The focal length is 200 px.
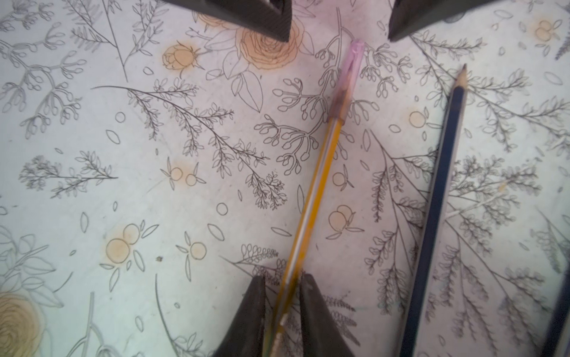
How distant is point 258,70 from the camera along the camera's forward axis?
0.119m

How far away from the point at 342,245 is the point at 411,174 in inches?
2.01

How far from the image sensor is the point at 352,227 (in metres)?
0.103

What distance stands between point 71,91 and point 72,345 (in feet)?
0.419

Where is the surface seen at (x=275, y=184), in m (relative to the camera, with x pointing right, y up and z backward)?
(-0.003, -0.004, -0.107)

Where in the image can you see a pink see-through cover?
[348, 76]

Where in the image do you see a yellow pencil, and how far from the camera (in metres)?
[314,191], 0.106 metres

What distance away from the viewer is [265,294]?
3.53 inches

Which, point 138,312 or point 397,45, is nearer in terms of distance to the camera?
point 138,312

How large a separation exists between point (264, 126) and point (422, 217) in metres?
0.094

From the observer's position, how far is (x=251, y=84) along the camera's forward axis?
4.62 inches

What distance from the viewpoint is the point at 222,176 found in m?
0.109

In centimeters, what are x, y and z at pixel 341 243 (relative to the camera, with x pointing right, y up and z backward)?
(3.0, -3.2, -10.1)

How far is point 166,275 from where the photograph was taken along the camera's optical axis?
0.331 ft

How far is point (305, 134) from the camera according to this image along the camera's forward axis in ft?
0.366

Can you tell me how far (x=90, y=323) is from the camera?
0.322 feet

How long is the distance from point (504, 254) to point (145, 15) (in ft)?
0.781

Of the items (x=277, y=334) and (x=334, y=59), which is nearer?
(x=277, y=334)
